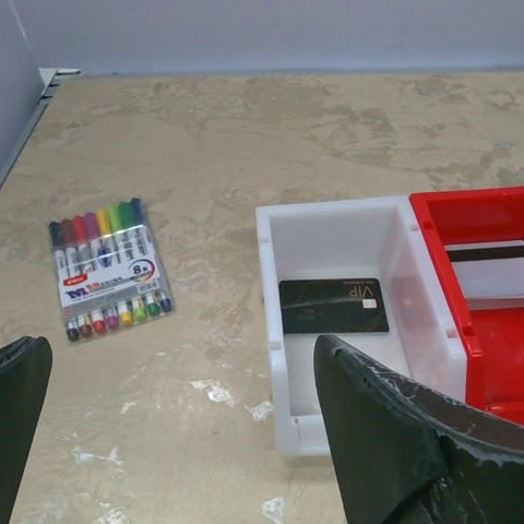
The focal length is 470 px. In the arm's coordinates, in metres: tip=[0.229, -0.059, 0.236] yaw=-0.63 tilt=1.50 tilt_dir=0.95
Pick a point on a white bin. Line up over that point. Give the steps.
White bin: at (349, 239)
Spot straight below the gripper: (232, 504)
Gap right in the picture ≈ 0.107 m
Gap up in the picture ≈ 0.187 m
Picture right, in the arm's axes = (cos(yaw), sin(yaw)) = (cos(-0.63), sin(-0.63)) = (0.808, -0.589)
Picture up, in the arm's axes = (-sin(yaw), cos(yaw)) = (0.589, 0.808)
Move = gap right × picture right + gap up × picture up = 0.107 × (0.808, -0.589) + 0.187 × (0.589, 0.808) = (0.197, 0.088) m
Goal = tip + move = (0.229, -0.059) + (0.197, 0.088) = (0.426, 0.029) m
Distance to move = √(0.197² + 0.088²) = 0.216 m
Lined up to begin with (within 0.02 m)? 0.216 ≥ 0.02, so no
